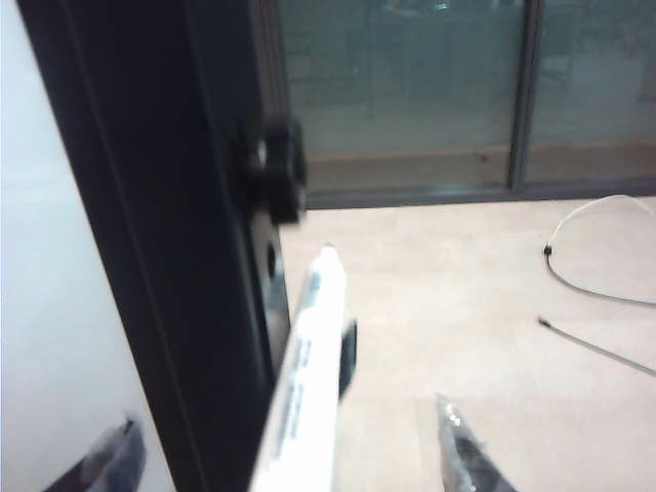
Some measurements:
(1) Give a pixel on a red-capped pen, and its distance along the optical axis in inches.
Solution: not in frame
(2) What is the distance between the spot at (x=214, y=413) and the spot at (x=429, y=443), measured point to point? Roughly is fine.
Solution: 42 in
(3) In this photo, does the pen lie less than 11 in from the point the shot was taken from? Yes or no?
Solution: yes
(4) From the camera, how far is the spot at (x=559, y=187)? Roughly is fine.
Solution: 83 in
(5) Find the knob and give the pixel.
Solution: (x=282, y=174)
